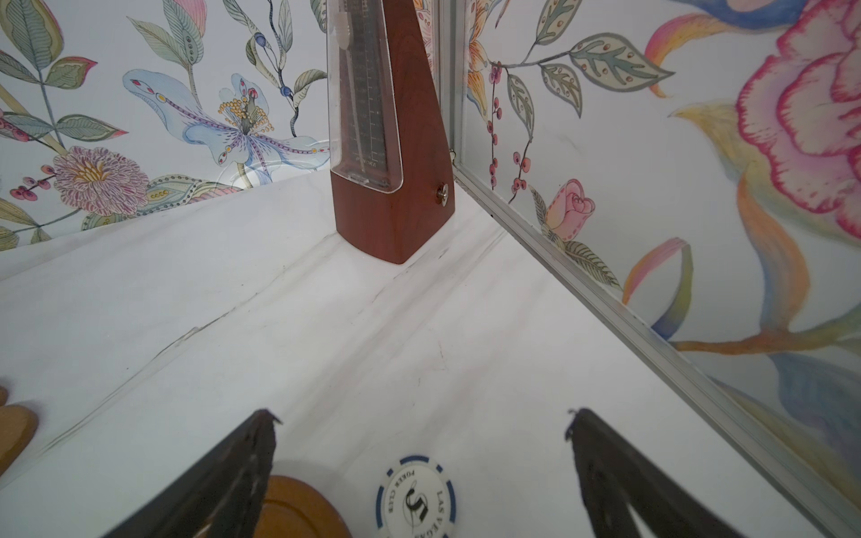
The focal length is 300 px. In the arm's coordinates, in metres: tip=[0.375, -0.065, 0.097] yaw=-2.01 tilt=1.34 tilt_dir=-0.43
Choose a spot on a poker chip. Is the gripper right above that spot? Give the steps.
Poker chip: at (415, 501)
Where the gripper would land: (428, 504)
Offset right in the image: about -0.006 m
Offset up in the image: about 0.001 m
Image right, in the arm's axes = (cos(yaw), sin(yaw)) = (cos(-2.01), sin(-2.01)) = (-0.425, -0.905)
Image up, in the arm's axes = (-sin(yaw), cos(yaw)) = (0.905, -0.425)
Move = offset right * image right + offset up * image up = -0.006 * (-0.425, -0.905) + 0.001 * (0.905, -0.425) = (0.003, 0.005) m
Goal = tip + move = (0.375, -0.065) + (0.003, 0.005) = (0.378, -0.060) m
Length of the move = sqrt(0.003^2 + 0.005^2) = 0.006 m
Lined up (within 0.02 m)? 0.006 < 0.02, so yes
